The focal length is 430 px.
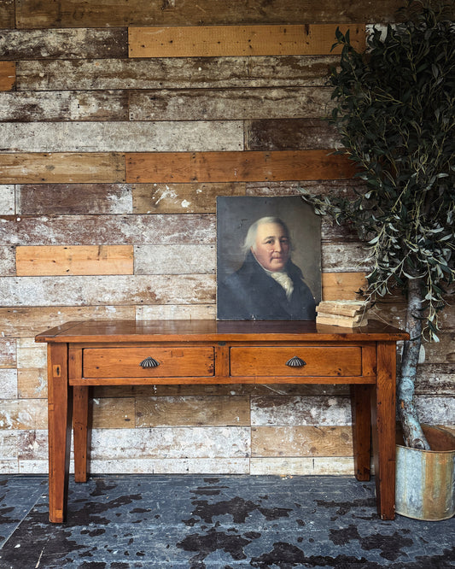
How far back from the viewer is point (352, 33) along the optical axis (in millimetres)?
2492

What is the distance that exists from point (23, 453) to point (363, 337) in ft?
6.61

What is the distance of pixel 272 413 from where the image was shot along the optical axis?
2.51 metres

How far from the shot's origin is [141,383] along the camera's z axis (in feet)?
6.57

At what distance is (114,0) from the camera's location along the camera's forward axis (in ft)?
8.21

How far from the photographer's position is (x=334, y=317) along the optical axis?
221cm

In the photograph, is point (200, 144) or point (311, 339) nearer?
point (311, 339)

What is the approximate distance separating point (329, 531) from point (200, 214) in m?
1.73

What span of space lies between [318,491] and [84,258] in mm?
1833

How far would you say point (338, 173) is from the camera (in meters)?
2.51

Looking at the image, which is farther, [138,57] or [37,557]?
[138,57]

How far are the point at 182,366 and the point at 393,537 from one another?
3.91ft

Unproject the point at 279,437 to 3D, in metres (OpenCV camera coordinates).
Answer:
(0.30, 0.89, 2.50)

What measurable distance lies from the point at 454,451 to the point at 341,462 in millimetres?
653

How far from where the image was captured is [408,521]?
202 cm

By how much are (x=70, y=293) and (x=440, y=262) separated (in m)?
1.98

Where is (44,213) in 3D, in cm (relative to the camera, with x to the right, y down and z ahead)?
(-107, -42, 252)

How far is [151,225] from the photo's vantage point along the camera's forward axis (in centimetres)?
252

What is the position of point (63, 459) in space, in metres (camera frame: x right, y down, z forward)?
(-0.76, 0.81, 2.00)

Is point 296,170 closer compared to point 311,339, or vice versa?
point 311,339

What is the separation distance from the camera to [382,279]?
2.24 m
